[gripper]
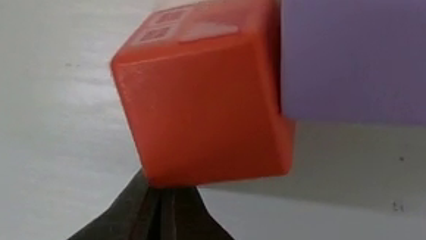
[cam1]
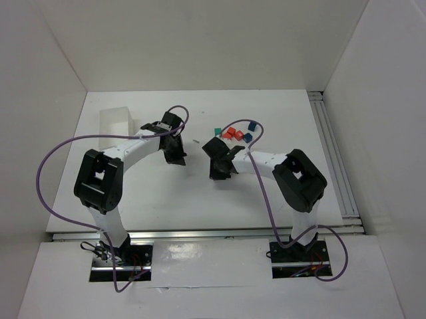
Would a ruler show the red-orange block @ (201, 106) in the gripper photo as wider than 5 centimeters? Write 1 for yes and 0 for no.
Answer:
0
